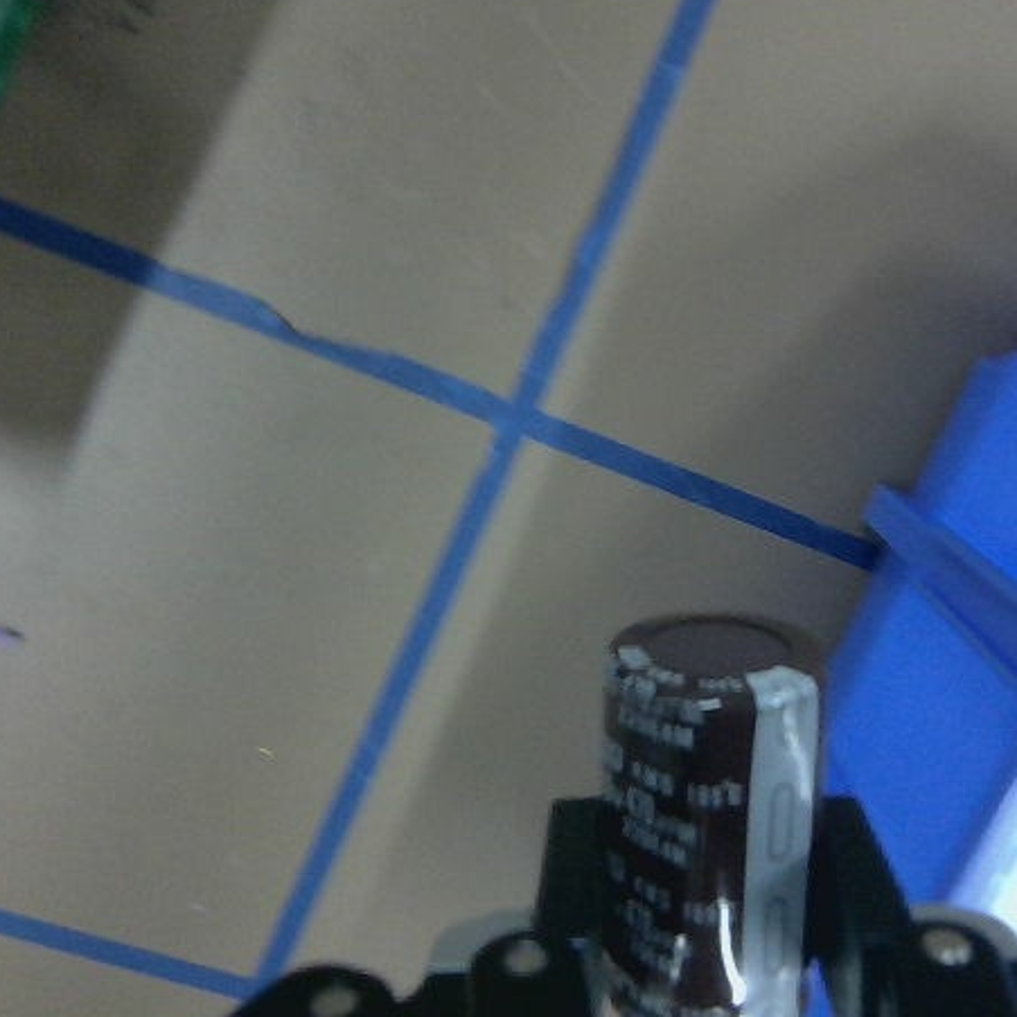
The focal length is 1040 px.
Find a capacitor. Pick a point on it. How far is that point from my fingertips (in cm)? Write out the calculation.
Where the fingertips would meet: pixel (704, 860), depth ≈ 16.0 cm
Capacitor: pixel (713, 695), depth ≈ 13.7 cm
Ahead = object depth - fingertip depth = 13.7 - 16.0 = -2.3 cm
Right of the fingertips ≈ 0.0 cm
Down from the fingertips ≈ -3.0 cm
Total distance = sqrt(ahead^2 + right^2 + down^2) = sqrt((-2.3)^2 + 0.0^2 + (-3.0)^2) = 3.8 cm
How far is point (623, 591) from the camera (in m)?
0.363
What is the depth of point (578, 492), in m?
0.352
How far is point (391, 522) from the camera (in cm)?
34.7
